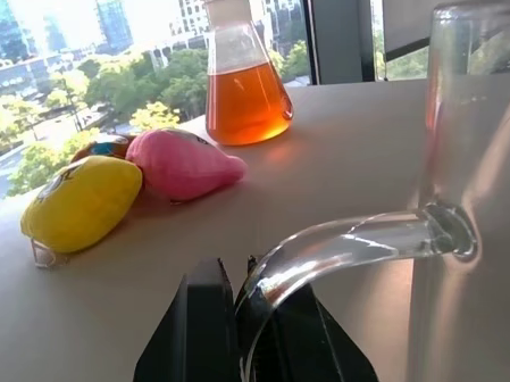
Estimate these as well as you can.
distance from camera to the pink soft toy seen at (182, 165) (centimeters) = 35.4
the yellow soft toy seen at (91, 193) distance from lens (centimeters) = 32.9
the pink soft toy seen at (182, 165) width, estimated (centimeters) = 5.2
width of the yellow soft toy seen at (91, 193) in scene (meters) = 0.057
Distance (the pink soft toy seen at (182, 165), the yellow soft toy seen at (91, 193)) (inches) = 2.9
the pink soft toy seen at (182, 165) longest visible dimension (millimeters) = 79
